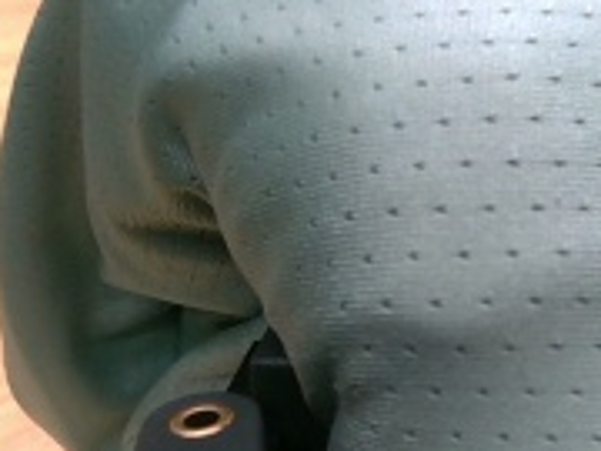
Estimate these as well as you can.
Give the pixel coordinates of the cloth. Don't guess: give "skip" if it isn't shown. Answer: [482, 192]
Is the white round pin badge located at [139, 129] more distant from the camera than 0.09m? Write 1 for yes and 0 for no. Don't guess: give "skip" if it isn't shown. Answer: skip
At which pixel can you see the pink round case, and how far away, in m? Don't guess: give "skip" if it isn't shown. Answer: skip
